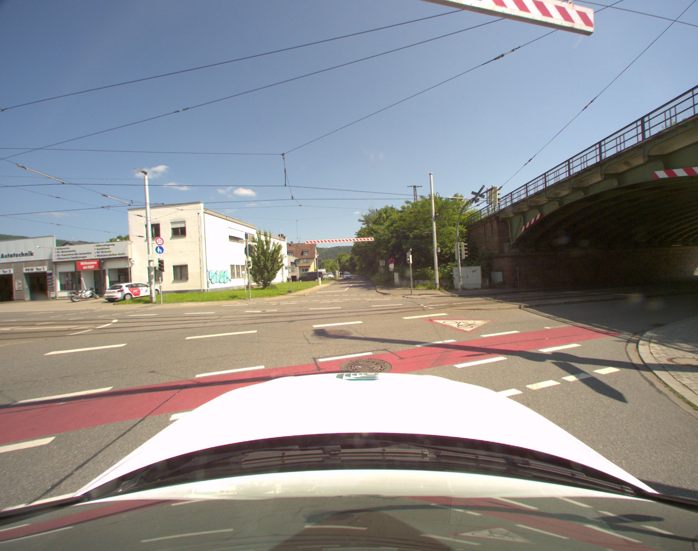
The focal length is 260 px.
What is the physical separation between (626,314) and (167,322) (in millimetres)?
15676

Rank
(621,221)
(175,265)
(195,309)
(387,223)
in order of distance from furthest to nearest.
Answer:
(387,223)
(175,265)
(621,221)
(195,309)

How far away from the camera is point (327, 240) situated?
20.6 meters

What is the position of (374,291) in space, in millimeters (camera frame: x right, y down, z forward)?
(1818, 1533, 23053)

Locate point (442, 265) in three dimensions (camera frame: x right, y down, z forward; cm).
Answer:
(798, -77, 2357)

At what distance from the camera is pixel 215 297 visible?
19.5m

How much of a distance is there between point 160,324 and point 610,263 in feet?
104

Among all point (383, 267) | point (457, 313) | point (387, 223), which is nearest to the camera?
point (457, 313)

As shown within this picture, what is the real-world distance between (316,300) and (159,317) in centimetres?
844

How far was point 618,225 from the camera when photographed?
771 inches

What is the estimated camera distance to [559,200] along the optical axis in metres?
14.7

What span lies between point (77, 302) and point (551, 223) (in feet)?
127

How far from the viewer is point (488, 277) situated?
802 inches

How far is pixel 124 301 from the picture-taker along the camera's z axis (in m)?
20.2

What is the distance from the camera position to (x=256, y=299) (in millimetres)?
19431

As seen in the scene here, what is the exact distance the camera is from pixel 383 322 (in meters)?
7.85

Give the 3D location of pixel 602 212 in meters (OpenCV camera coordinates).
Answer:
(16.23, -3.96, 17.07)

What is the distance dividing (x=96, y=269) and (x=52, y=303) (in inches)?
189

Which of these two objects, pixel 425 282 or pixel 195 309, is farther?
pixel 425 282

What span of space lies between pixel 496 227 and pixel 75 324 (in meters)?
25.3

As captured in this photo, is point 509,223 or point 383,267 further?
point 383,267

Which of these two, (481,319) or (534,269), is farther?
(534,269)

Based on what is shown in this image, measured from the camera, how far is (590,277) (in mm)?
21653
